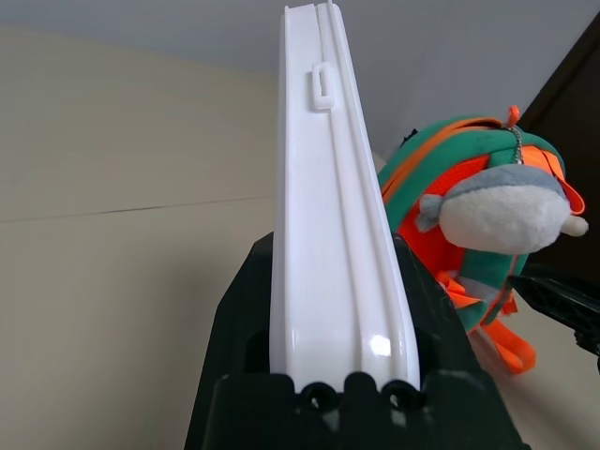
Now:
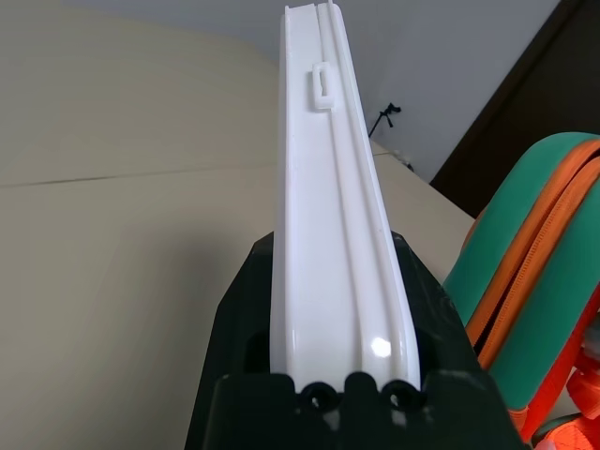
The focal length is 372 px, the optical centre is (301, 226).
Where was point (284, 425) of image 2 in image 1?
on the gripper
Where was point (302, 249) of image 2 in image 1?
moved
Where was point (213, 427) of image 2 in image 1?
on the gripper
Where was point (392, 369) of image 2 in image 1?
on the gripper
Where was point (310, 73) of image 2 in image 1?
moved
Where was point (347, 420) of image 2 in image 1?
on the gripper
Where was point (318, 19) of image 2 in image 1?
moved
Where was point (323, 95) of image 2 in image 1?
moved
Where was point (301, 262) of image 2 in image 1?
moved
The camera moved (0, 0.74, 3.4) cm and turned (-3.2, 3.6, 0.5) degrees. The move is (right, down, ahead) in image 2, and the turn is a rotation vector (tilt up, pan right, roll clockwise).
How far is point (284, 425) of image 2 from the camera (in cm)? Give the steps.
Same point in image 1: it moves with the camera, so can't triangulate
Estimated depth ≈ 5.6 cm
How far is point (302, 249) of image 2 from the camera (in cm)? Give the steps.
Same point in image 1: it moved, so can't triangulate
Estimated depth ≈ 8.1 cm
